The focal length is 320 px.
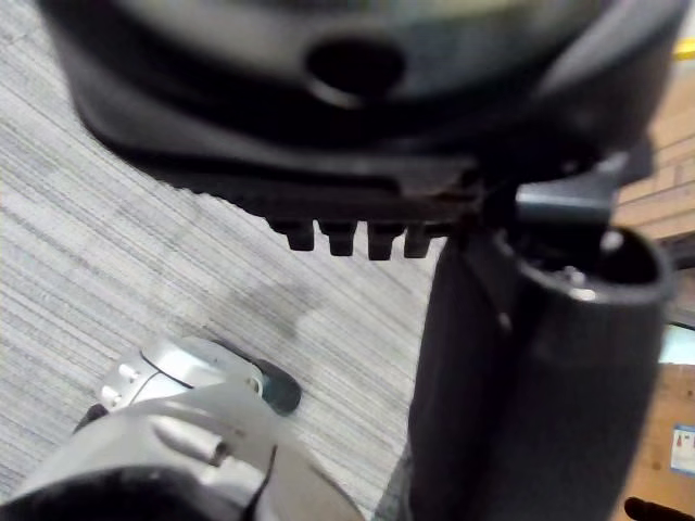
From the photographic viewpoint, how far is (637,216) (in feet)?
2.16

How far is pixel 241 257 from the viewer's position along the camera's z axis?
593 mm

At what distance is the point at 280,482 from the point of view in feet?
0.35

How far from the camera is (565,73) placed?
41 millimetres

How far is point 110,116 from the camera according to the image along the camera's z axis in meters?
0.04

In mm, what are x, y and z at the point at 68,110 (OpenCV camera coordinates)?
(-472, -273, 517)

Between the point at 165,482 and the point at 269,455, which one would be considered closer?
the point at 165,482

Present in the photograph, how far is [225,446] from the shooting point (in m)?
0.10

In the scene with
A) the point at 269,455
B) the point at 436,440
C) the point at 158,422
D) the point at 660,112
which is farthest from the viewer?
the point at 660,112

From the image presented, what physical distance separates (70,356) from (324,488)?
0.55m

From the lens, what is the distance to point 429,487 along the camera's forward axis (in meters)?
0.06

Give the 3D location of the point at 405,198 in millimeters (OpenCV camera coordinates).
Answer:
(8, -14, 57)

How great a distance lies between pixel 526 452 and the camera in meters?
0.05

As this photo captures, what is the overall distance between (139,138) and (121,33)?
1.3 centimetres

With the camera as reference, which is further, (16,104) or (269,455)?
(16,104)

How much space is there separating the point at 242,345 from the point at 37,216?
36.6cm

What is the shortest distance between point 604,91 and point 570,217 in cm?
1.7

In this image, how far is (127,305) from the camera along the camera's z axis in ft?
1.72

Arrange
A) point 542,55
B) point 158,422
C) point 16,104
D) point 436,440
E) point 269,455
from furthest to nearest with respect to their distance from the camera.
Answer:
1. point 16,104
2. point 269,455
3. point 158,422
4. point 436,440
5. point 542,55

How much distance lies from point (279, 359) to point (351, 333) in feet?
0.49

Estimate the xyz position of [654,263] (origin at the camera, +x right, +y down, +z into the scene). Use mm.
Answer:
(48, -3, 52)

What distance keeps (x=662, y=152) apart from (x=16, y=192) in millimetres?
1213

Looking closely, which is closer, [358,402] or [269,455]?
[269,455]
